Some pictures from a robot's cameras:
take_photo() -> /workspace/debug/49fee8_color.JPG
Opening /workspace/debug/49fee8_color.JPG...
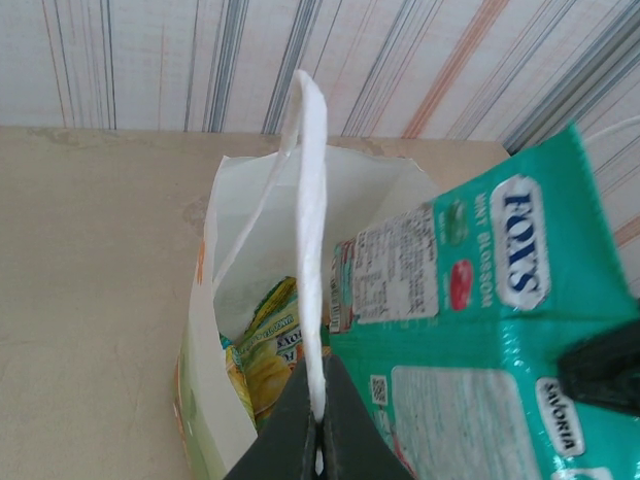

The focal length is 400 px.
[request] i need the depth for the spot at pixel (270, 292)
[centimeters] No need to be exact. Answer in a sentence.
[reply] Looking through the camera, the spot at pixel (270, 292) is about 32 cm away.
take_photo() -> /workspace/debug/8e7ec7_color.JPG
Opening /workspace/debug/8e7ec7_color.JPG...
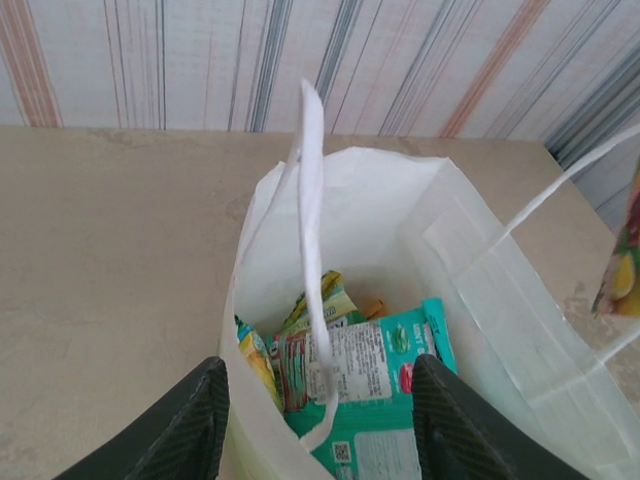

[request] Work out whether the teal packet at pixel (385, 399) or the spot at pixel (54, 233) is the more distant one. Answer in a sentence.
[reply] Of the teal packet at pixel (385, 399) and the spot at pixel (54, 233), the more remote from the camera is the spot at pixel (54, 233).
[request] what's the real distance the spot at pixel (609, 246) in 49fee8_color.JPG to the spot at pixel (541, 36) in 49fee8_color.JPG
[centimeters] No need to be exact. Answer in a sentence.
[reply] The real-world distance between the spot at pixel (609, 246) in 49fee8_color.JPG and the spot at pixel (541, 36) in 49fee8_color.JPG is approximately 66 cm.
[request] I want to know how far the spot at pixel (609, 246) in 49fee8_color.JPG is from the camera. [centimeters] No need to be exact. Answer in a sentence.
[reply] From where the picture was taken, the spot at pixel (609, 246) in 49fee8_color.JPG is about 11 cm away.
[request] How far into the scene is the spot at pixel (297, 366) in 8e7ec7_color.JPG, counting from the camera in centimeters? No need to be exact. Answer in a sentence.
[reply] Relative to the camera, the spot at pixel (297, 366) in 8e7ec7_color.JPG sits at a depth of 29 cm.
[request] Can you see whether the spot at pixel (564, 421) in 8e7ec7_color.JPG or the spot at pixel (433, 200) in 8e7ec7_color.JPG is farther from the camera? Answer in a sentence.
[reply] Between the spot at pixel (564, 421) in 8e7ec7_color.JPG and the spot at pixel (433, 200) in 8e7ec7_color.JPG, the object deeper in the scene is the spot at pixel (433, 200) in 8e7ec7_color.JPG.
